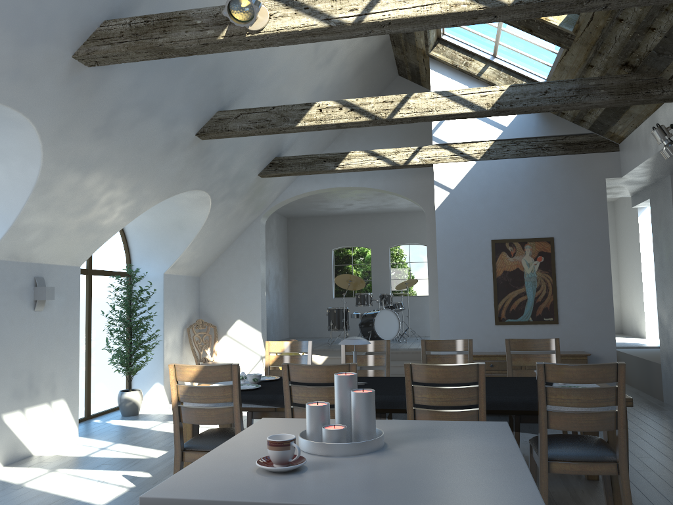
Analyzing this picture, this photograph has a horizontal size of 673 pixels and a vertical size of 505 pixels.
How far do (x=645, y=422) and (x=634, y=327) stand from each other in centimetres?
630

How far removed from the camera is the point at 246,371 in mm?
9008

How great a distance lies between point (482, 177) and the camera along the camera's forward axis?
730cm

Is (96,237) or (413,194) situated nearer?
(96,237)

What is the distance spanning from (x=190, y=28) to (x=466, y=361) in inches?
140

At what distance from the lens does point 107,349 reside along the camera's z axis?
7488 mm

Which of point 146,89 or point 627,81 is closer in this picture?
point 146,89

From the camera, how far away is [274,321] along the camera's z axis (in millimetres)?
13100

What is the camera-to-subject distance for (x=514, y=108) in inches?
211

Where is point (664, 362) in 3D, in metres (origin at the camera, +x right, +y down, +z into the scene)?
(4.12, 1.38, 7.31)

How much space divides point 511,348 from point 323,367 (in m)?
2.38

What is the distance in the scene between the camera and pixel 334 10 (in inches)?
145

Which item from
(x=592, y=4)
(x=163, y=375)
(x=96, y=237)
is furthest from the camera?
(x=163, y=375)

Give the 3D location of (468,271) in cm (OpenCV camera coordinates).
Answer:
(164, 24, 724)

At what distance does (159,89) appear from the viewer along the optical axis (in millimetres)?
4975

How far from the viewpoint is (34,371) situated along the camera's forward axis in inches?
218

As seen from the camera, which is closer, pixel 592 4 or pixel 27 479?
pixel 592 4

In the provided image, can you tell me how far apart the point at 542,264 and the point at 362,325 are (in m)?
5.24

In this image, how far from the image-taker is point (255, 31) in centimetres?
376

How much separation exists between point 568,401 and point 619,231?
10713 millimetres

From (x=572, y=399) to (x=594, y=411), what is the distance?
140mm

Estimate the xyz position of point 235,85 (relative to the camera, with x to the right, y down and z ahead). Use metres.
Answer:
(-1.00, -1.66, 5.80)

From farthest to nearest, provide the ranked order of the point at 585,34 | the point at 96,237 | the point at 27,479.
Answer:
1. the point at 96,237
2. the point at 585,34
3. the point at 27,479
